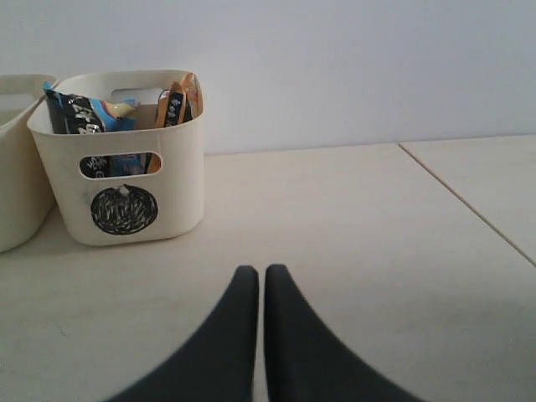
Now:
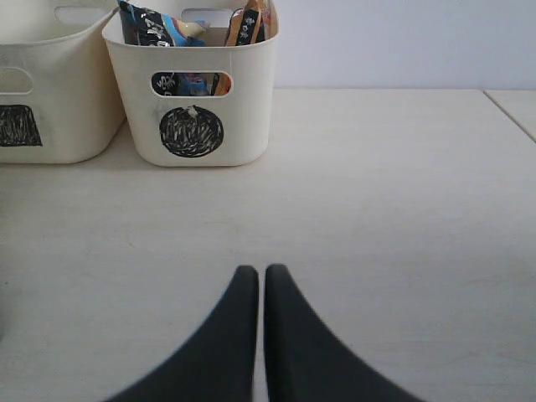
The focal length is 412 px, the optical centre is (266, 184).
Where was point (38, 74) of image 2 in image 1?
out of view
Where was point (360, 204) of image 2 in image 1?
[295, 264]
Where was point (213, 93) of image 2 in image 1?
[146, 168]
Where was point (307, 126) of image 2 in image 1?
[242, 191]
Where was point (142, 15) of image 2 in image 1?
[70, 101]
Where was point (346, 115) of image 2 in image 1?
[277, 176]
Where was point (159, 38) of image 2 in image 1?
[88, 122]
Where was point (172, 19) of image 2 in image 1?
[100, 102]
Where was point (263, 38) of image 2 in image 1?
[190, 117]
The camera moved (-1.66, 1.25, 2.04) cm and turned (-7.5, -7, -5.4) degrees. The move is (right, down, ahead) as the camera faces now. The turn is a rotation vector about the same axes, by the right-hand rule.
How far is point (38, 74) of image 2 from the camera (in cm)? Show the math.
Same point in image 1: out of view, so can't triangulate
Depth ≈ 40.0 cm
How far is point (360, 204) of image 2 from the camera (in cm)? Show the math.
Same point in image 1: (295, 264)
Lens distortion: small
Corrected for the turn = (295, 264) rotated by (7.5, 7, 5.4) degrees = (340, 215)
Disparity in x = 340 - 360 = -20 px
Pixels from centre = 340 - 266 = 74 px
Depth = (focal length × move right - pixels from centre × move ahead) / disparity = (412 × (-1.66) - 74 × 2.04) / (-20) = (-683.92 - 150.96) / (-20) = -834.88 / (-20) = 41.7 cm
